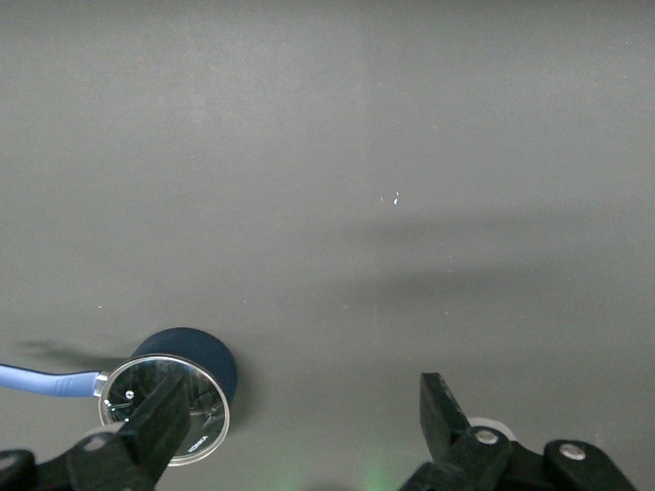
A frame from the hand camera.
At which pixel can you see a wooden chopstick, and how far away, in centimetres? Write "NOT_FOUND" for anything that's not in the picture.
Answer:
NOT_FOUND
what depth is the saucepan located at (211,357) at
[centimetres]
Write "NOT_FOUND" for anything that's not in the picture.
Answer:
54.9 cm
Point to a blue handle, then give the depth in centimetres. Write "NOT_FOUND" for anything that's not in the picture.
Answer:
(46,381), 52.4 cm
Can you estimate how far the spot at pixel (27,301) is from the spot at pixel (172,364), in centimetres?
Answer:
25.1 cm
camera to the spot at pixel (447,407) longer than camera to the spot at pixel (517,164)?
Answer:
Nope
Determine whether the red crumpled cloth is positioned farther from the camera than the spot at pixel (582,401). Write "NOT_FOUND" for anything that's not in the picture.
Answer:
NOT_FOUND
